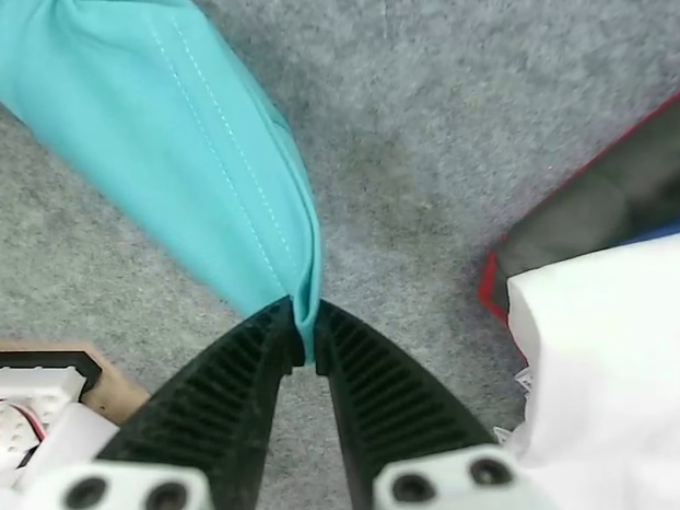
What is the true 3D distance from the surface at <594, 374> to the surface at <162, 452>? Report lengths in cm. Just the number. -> 11.6
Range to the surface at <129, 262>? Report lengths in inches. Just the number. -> 8.2
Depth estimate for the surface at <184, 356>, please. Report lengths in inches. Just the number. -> 9.1
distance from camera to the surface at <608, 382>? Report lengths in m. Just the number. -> 0.141
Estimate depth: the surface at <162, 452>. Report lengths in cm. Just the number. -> 8.1
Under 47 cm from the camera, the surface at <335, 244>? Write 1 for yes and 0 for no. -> 1
